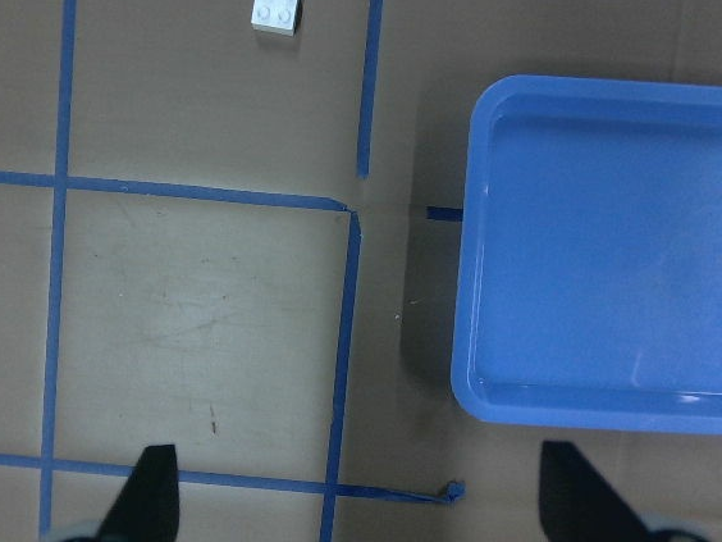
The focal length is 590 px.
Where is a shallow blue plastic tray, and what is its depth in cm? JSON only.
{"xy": [589, 317], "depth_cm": 43.1}
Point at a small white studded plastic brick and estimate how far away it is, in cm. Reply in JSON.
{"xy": [277, 0], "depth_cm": 40.8}
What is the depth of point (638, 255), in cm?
42.5
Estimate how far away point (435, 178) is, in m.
0.42
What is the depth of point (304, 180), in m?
0.43
